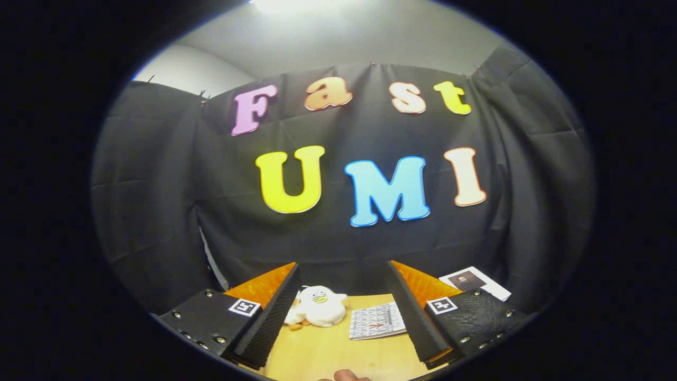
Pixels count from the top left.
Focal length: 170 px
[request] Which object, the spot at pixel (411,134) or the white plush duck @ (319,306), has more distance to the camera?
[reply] the spot at pixel (411,134)
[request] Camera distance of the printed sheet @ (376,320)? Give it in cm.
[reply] about 40.7cm
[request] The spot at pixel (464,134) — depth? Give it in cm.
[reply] about 67.7cm
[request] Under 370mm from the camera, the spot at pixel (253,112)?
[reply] no
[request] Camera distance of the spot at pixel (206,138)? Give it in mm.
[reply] about 814mm
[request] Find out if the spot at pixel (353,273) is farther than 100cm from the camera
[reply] no
